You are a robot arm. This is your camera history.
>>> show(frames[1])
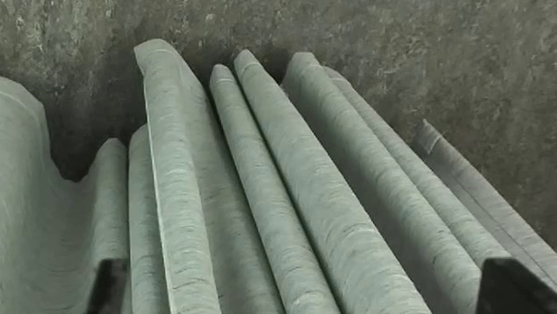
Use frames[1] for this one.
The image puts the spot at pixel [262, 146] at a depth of three feet.
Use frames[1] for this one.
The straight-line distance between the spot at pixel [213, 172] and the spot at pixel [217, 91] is one foot.
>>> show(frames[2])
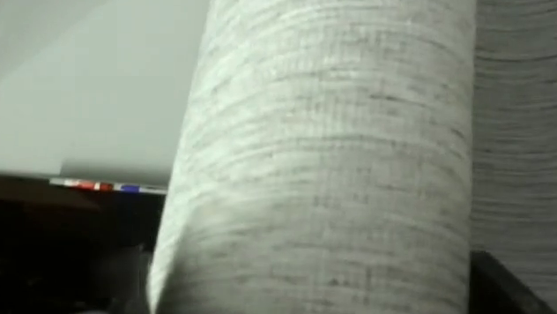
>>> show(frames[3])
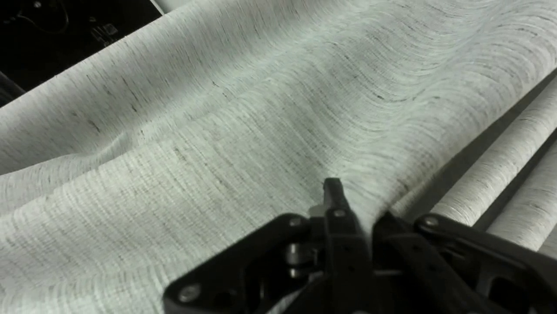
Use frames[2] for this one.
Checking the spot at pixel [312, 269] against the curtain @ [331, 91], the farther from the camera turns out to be the curtain @ [331, 91].
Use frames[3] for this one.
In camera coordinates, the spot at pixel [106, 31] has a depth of five feet.
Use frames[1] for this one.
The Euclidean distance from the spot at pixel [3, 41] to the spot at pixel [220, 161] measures two feet.
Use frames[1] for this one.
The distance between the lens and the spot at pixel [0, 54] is five feet.
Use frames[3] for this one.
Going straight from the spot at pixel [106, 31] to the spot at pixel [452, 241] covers six feet.
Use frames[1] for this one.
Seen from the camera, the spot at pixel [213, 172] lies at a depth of three feet.
